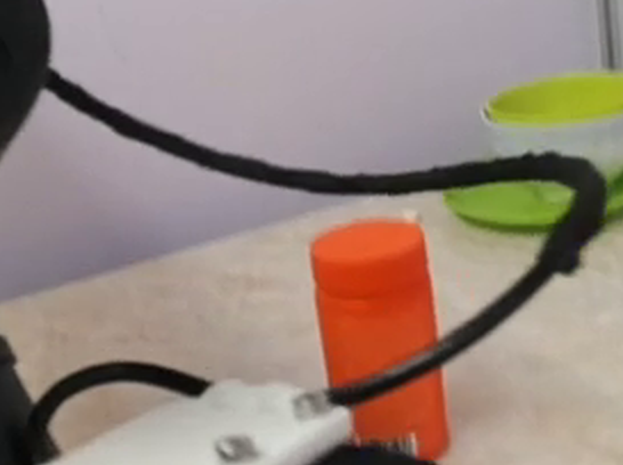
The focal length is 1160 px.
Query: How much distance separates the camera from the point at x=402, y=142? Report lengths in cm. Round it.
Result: 96 cm
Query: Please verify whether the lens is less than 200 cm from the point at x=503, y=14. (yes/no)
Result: yes
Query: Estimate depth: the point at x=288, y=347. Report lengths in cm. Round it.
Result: 67 cm
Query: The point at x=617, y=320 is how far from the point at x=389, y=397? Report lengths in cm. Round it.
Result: 19 cm
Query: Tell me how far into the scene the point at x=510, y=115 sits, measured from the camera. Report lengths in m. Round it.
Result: 0.84 m
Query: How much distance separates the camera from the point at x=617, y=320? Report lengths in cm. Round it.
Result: 64 cm
